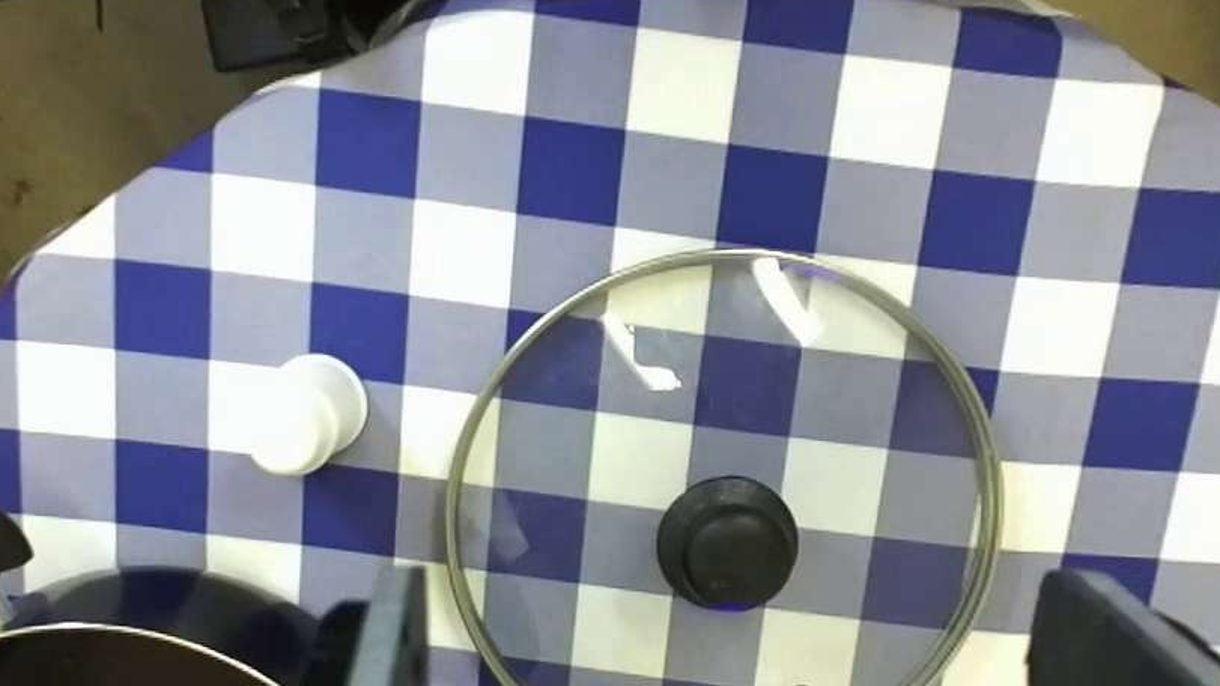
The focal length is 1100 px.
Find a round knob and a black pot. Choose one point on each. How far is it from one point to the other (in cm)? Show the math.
Round knob: at (727, 531), depth ≈ 45.6 cm
Black pot: at (151, 682), depth ≈ 53.5 cm
Offset across the image ≈ 27.5 cm
Depth offset = 53.5 - 45.6 = 7.9 cm
Distance = √(offset across the image² + depth offset²) = √(27.5² + 7.9²) = 28.6 cm
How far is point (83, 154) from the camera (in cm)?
125.8
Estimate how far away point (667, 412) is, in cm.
49.5
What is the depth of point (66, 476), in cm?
51.8
